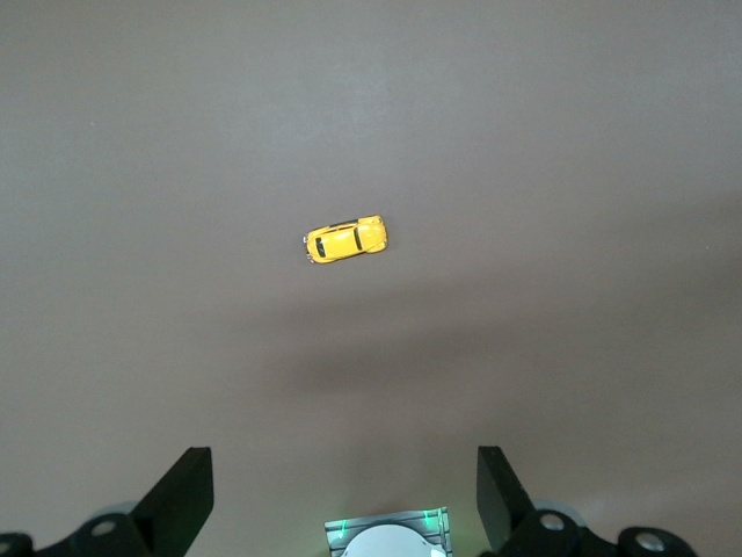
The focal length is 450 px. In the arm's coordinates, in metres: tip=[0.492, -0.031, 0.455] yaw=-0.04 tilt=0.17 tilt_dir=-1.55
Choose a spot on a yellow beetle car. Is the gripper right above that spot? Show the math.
Yellow beetle car: at (349, 238)
Going straight down, the gripper lands at: (363, 247)
Offset right in the image ≈ -0.017 m
Offset up in the image ≈ 0.013 m
Image right, in the arm's axes = (cos(yaw), sin(yaw)) = (cos(-0.04), sin(-0.04)) = (0.999, -0.040)
Image up, in the arm's axes = (-sin(yaw), cos(yaw)) = (0.040, 0.999)
Move = offset right · image right + offset up · image up = -0.017 · (0.999, -0.040) + 0.013 · (0.040, 0.999) = (-0.016, 0.014) m
Goal = tip + move = (0.492, -0.031) + (-0.016, 0.014) = (0.476, -0.017) m
Distance to move = √((-0.016)² + 0.014²) = 0.021 m
Lined up (within 0.02 m)? 0.021 ≥ 0.02, so no
